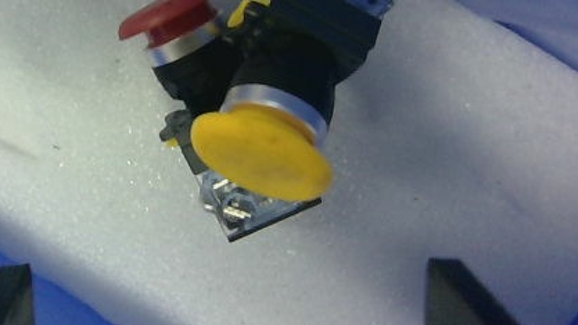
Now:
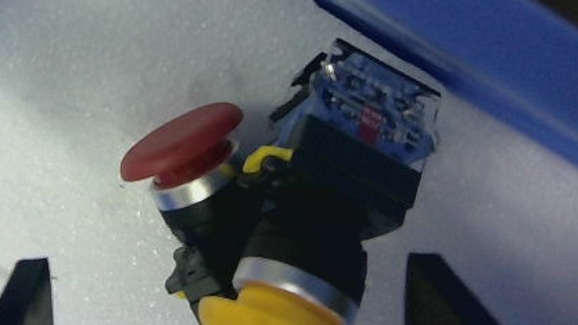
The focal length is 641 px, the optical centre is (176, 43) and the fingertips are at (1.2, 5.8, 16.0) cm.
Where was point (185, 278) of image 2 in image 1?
[176, 129]
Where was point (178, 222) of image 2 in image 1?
[169, 76]
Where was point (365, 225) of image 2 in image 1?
[333, 65]
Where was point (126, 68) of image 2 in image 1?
out of view
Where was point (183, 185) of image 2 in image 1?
[174, 40]
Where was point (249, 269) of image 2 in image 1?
[235, 94]
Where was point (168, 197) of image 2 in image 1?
[160, 54]
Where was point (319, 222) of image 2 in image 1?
[295, 57]
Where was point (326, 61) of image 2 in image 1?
out of view
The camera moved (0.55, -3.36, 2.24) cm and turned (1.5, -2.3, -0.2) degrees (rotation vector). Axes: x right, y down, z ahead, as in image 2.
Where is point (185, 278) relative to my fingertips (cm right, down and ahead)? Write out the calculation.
Match in image 1: (176, 129)
Lens distortion: small
Corrected for the turn = (176, 129) rotated by (-1.5, 2.3, 0.2) degrees = (201, 146)
Disparity in y = 146 - 278 = -132 px
Pixels from centre = 146 - 43 = 103 px
Depth = (focal length · move down - pixels from centre · move ahead) / disparity = (641 · (-3.36) - 103 · 2.24) / (-132) = (-2153.76 - 230.72) / (-132) = -2384.48 / (-132) = 18.1 cm
Right of the camera = (x - centre x) · depth / focal length = (185 - 176) · 18.1 / 641 = 0.3 cm
Down from the camera = (y - centre y) · depth / focal length = (278 - 43) · 18.1 / 641 = 6.6 cm
Offset = (right, down, depth) - fingertips = (0.3, 6.6, 18.1) - (1.2, 5.8, 16.0) = (-0.9, 0.8, 2.1) cm
Between the fingers? no
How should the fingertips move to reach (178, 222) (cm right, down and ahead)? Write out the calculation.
Match in image 1: (169, 76)
Lens distortion: small
Corrected for the turn = (169, 76) rotated by (-1.5, 2.3, 0.2) degrees = (195, 93)
Disparity in y = 93 - 222 = -129 px
Pixels from centre = 93 - 43 = 50 px
Depth = (focal length · move down - pixels from centre · move ahead) / disparity = (641 · (-3.36) - 50 · 2.24) / (-129) = (-2153.76 - 112) / (-129) = -2265.76 / (-129) = 17.6 cm
Right of the camera = (x - centre x) · depth / focal length = (178 - 176) · 17.6 / 641 = 0.1 cm
Down from the camera = (y - centre y) · depth / focal length = (222 - 43) · 17.6 / 641 = 4.9 cm
Offset = (right, down, depth) - fingertips = (0.1, 4.9, 17.6) - (1.2, 5.8, 16.0) = (-1.1, -0.9, 1.6) cm
Between the fingers? no
